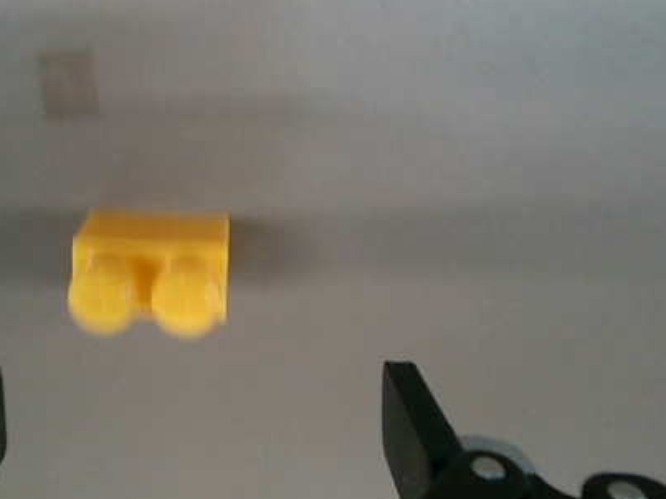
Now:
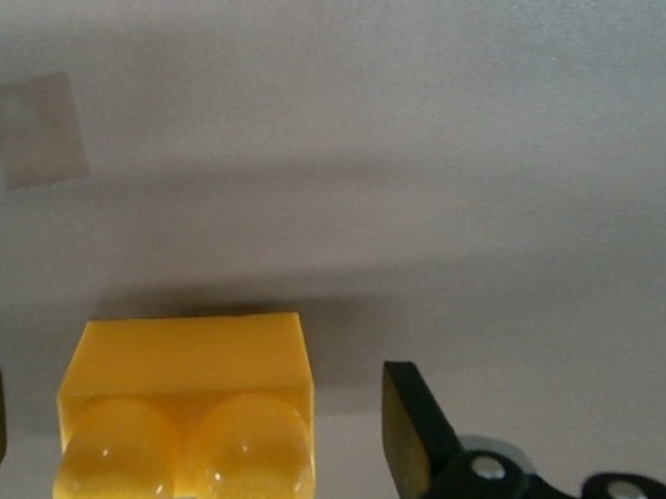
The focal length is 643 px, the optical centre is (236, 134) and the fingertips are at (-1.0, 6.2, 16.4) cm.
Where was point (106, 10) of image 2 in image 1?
[119, 7]
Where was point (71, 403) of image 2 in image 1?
[81, 245]
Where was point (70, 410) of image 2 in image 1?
[79, 248]
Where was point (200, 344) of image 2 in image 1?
[164, 221]
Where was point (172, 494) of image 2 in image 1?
[137, 304]
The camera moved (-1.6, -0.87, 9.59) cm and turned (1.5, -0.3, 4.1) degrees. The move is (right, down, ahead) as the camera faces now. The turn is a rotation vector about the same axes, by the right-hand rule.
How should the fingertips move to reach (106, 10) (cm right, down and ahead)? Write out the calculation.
Same point in image 1: (119, 7)
Lens distortion: small
Corrected for the turn = (119, 7) rotated by (-1.5, 0.3, -4.1) degrees = (115, 33)
Parallax in y = 33 - 10 = 23 px
Pixels from centre = 33 - 134 = -101 px
Depth = (focal length * move down - pixels from centre * move ahead) / parallax = (643 * (-0.87) - (-101) * 9.59) / 23 = (-559.41 - (-968.59)) / 23 = 409.18 / 23 = 17.8 cm
Right of the camera = (x - centre x) * depth / focal length = (106 - 236) * 17.8 / 643 = -3.6 cm
Down from the camera = (y - centre y) * depth / focal length = (10 - 134) * 17.8 / 643 = -3.4 cm
Offset = (right, down, depth) - fingertips = (-3.6, -3.4, 17.8) - (-1.0, 6.2, 16.4) = (-2.6, -9.6, 1.4) cm
Between the fingers? no
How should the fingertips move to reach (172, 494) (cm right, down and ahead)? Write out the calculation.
Same point in image 1: (137, 304)
Lens distortion: small
Corrected for the turn = (137, 304) rotated by (-1.5, 0.3, -4.1) degrees = (153, 329)
Parallax in y = 329 - 494 = -165 px
Pixels from centre = 329 - 134 = 195 px
Depth = (focal length * move down - pixels from centre * move ahead) / parallax = (643 * (-0.87) - 195 * 9.59) / (-165) = (-559.41 - 1870.05) / (-165) = -2429.46 / (-165) = 14.7 cm
Right of the camera = (x - centre x) * depth / focal length = (172 - 236) * 14.7 / 643 = -1.5 cm
Down from the camera = (y - centre y) * depth / focal length = (494 - 134) * 14.7 / 643 = 8.2 cm
Offset = (right, down, depth) - fingertips = (-1.5, 8.2, 14.7) - (-1.0, 6.2, 16.4) = (-0.5, 2.0, -1.7) cm
Between the fingers? no
